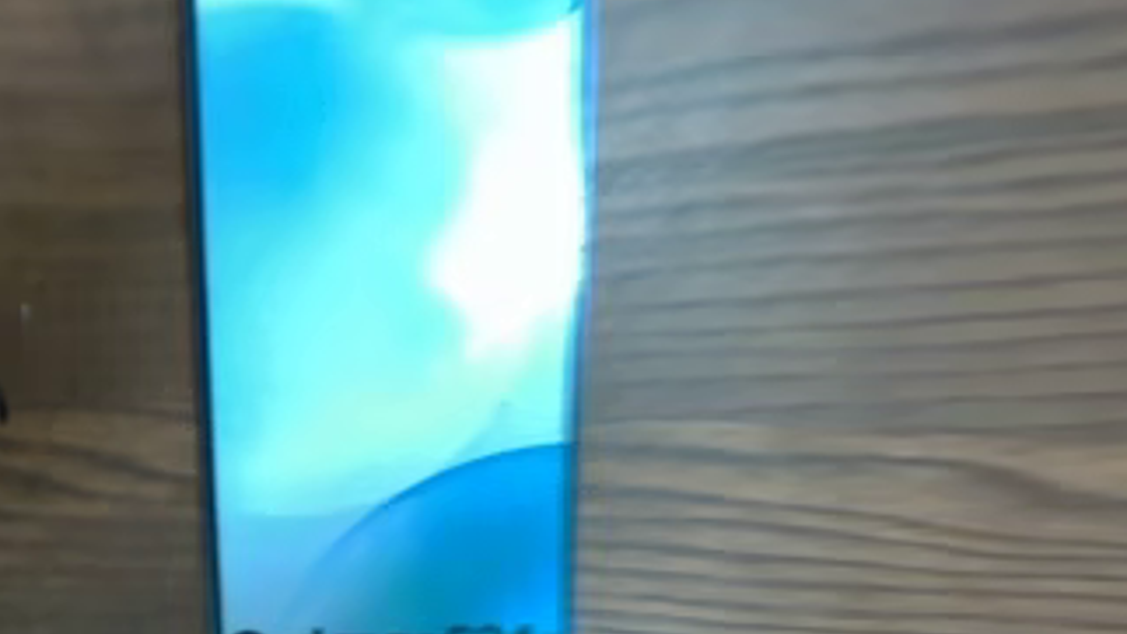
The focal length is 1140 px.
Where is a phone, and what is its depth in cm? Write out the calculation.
Location: (386, 54)
Opposite edges: (201, 308), (582, 308)
Size in the image = 582 − 201 = 381 px
Actual size ≈ 7.7 cm
Distance from the camera = focal length × actual size / size in the image = 1140 × 7.7 / 381 = 23.0 cm
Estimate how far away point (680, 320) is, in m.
0.245
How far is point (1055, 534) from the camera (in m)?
0.265
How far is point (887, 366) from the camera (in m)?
0.252
